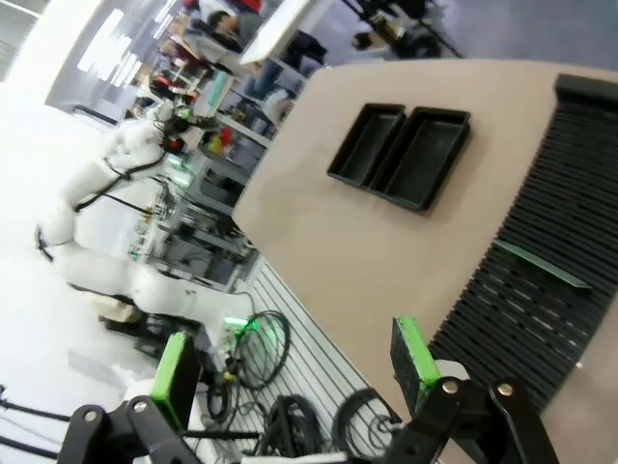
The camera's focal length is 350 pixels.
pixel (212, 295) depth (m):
1.05
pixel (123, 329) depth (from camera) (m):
3.06
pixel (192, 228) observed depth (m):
2.63
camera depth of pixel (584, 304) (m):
0.29
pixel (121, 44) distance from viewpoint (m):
4.37
